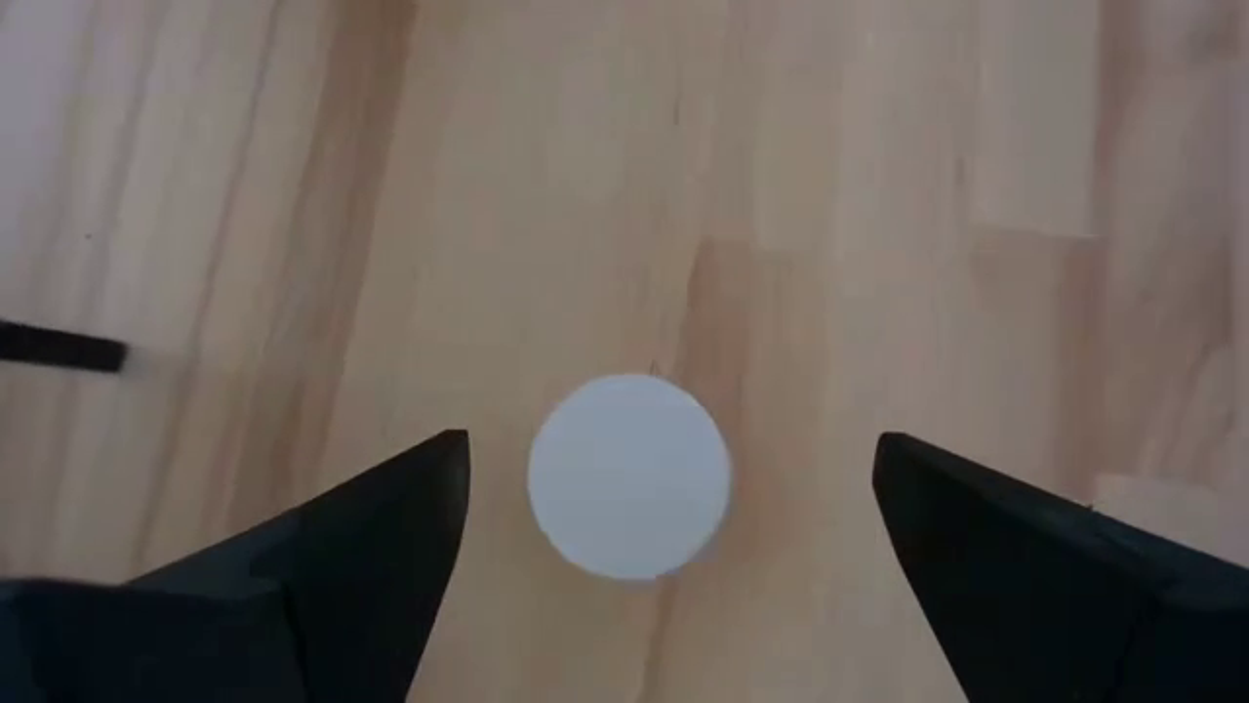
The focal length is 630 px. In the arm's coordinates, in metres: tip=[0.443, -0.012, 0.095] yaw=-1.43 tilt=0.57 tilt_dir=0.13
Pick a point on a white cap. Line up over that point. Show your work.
White cap: pixel (629, 475)
Where the gripper would land: (675, 474)
Gap right in the image ≈ -0.010 m
Gap up in the image ≈ -0.001 m
Image right, in the arm's axes = (cos(yaw), sin(yaw)) = (cos(-1.43), sin(-1.43)) = (0.140, -0.990)
Image up, in the arm's axes = (-sin(yaw), cos(yaw)) = (0.990, 0.140)
Move = gap right × image right + gap up × image up = -0.010 × (0.140, -0.990) + (-0.001) × (0.990, 0.140) = (-0.002, 0.010) m
New position = tip + move = (0.443, -0.012) + (-0.002, 0.010) = (0.441, -0.002) m
Length of the move = √((-0.002)² + 0.010²) = 0.010 m
Lined up already (within 0.02 m)? 0.010 < 0.02, so yes
